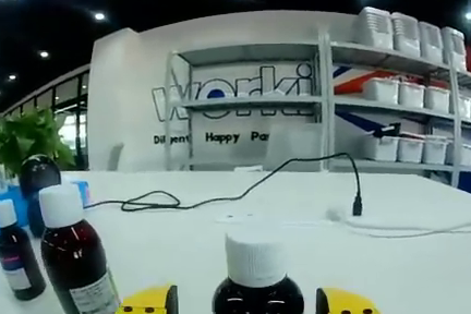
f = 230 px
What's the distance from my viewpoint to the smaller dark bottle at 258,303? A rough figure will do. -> roughly 9 centimeters
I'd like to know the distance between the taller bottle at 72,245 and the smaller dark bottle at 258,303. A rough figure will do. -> roughly 11 centimeters
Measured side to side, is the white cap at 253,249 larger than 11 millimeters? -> yes
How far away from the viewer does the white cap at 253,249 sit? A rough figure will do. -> roughly 9 centimeters
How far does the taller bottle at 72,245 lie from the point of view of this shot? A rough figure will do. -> roughly 10 centimeters
